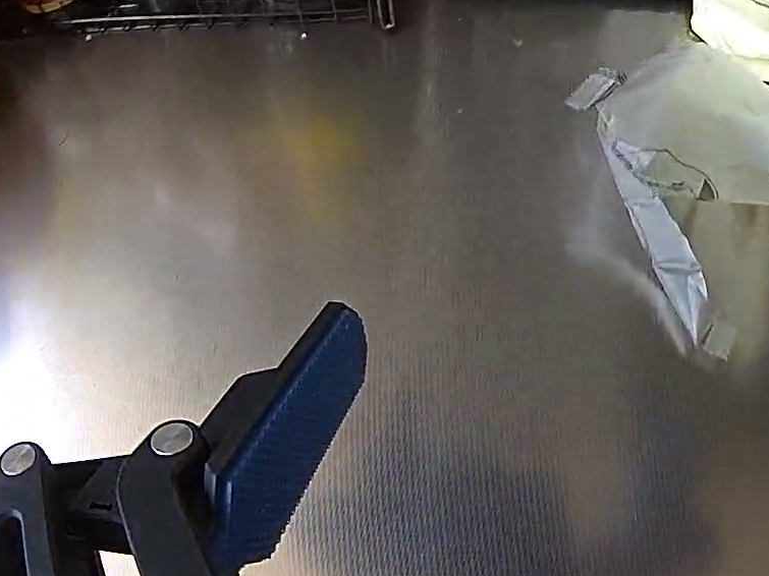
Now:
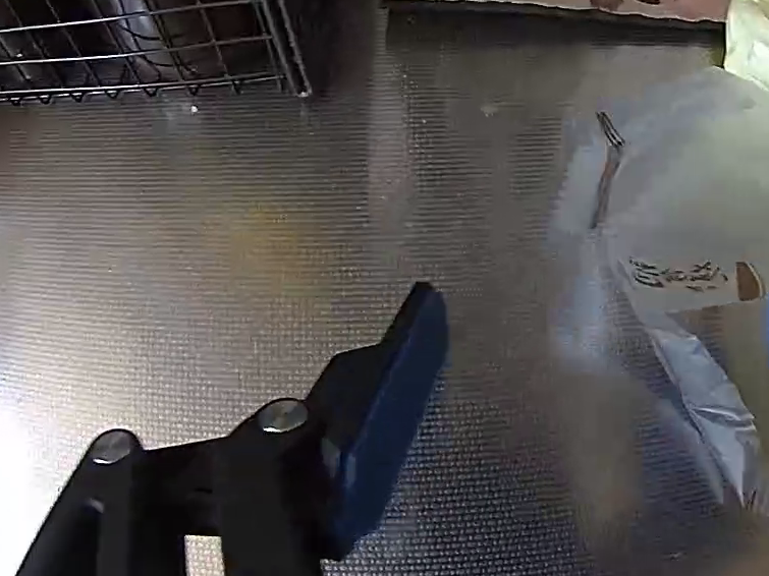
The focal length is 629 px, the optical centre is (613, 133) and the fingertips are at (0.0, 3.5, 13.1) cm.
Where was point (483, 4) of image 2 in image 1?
out of view
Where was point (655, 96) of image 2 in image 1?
[639, 46]
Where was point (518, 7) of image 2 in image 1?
out of view
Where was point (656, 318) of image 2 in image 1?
[635, 199]
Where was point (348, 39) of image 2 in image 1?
out of view
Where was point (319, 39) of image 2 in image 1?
out of view
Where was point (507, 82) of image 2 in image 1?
[532, 31]
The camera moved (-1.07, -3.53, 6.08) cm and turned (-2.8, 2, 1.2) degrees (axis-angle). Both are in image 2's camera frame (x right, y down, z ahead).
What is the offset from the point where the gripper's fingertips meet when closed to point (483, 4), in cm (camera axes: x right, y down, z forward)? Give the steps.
Match in image 1: out of view, so can't triangulate
Depth ≈ 16.2 cm
Right of the camera ≈ -3.5 cm
Down from the camera ≈ -3.4 cm
From the fingertips = (right, down, depth) - fingertips = (-3.5, -3.4, 16.2) - (0.0, 3.5, 13.1) = (-3.5, -6.9, 3.1) cm
Between the fingers? no
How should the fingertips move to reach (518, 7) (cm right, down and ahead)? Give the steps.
Match in image 1: out of view, so can't triangulate
Depth ≈ 16.5 cm
Right of the camera = (x - centre x) × depth / focal length = (518 - 613) × 16.5 / 629 = -2.5 cm
Down from the camera = (y - centre y) × depth / focal length = (7 - 133) × 16.5 / 629 = -3.3 cm
From the fingertips = (right, down, depth) - fingertips = (-2.5, -3.3, 16.5) - (0.0, 3.5, 13.1) = (-2.5, -6.8, 3.4) cm
Between the fingers? no
